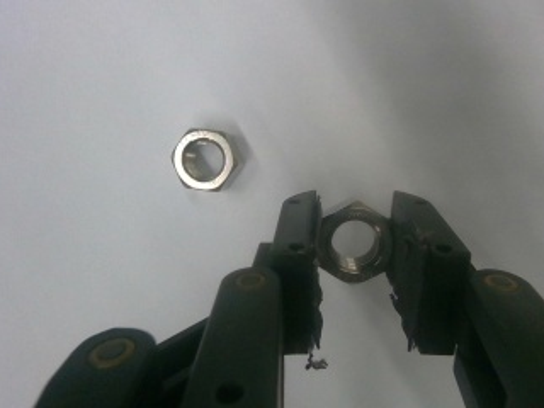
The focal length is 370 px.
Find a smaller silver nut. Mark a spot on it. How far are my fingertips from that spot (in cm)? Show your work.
Where the fingertips would meet: at (346, 225), depth ≈ 11.2 cm
Smaller silver nut: at (199, 179), depth ≈ 13.2 cm
Forward = object depth - fingertip depth = 13.2 - 11.2 = 2.0 cm
Right of the fingertips ≈ -5.1 cm
Down from the fingertips ≈ -1.5 cm
Straight-line distance = √(forward² + right² + down²) = √(2.0² + (-5.1)² + (-1.5)²) = 5.7 cm
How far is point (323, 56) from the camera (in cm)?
13.6
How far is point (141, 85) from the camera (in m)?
0.14
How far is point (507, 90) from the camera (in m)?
0.14
